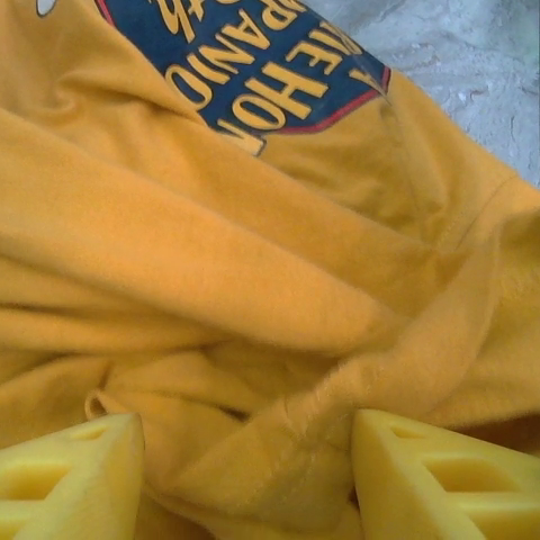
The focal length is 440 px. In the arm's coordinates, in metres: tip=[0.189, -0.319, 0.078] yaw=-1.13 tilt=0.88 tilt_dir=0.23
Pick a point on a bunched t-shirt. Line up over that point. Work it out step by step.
Bunched t-shirt: at (156, 225)
Spot straight below the gripper: (245, 436)
Offset right in the image ~ -0.022 m
Offset up in the image ~ 0.048 m
Image right, in the arm's axes = (cos(yaw), sin(yaw)) = (cos(-1.13), sin(-1.13)) = (0.427, -0.904)
Image up, in the arm's axes = (-sin(yaw), cos(yaw)) = (0.904, 0.427)
Move = offset right * image right + offset up * image up = -0.022 * (0.427, -0.904) + 0.048 * (0.904, 0.427) = (0.034, 0.040) m
New position = tip + move = (0.189, -0.319) + (0.034, 0.040) = (0.223, -0.279) m
Distance to move = sqrt(0.034**2 + 0.040**2) = 0.052 m
Already lined up (within 0.02 m)? 0.052 >= 0.02, so no
